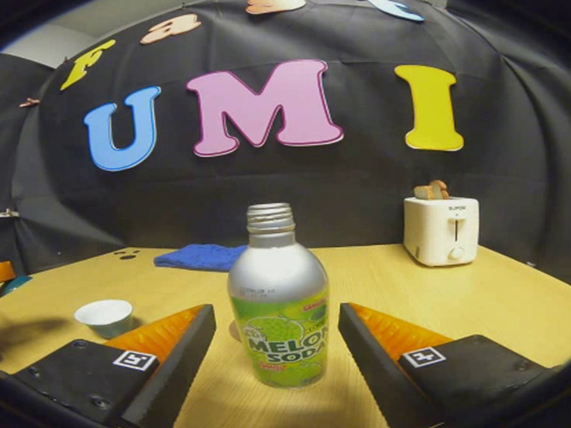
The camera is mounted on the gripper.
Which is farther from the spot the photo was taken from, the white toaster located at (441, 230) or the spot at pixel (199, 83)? the spot at pixel (199, 83)
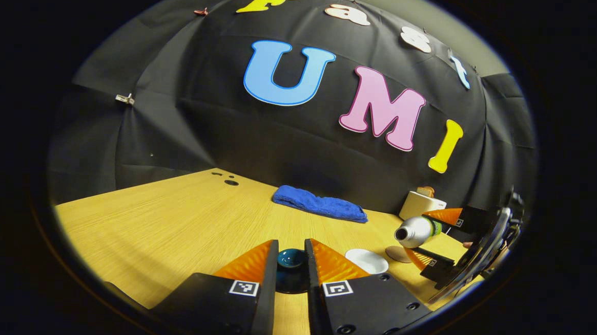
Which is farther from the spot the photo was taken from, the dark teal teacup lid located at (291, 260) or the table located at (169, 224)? the table
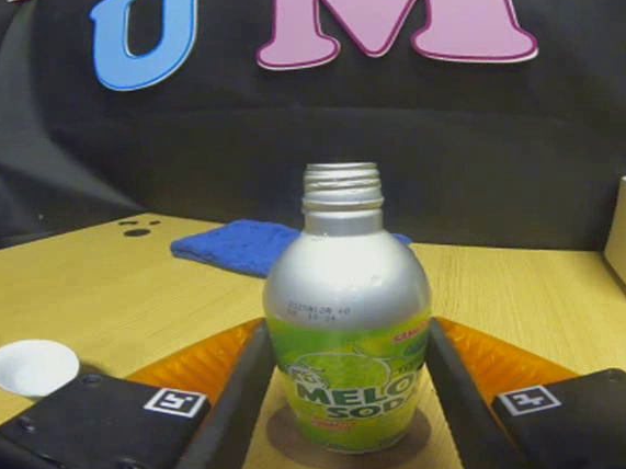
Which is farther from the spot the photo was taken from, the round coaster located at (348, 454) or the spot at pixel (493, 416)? the round coaster located at (348, 454)
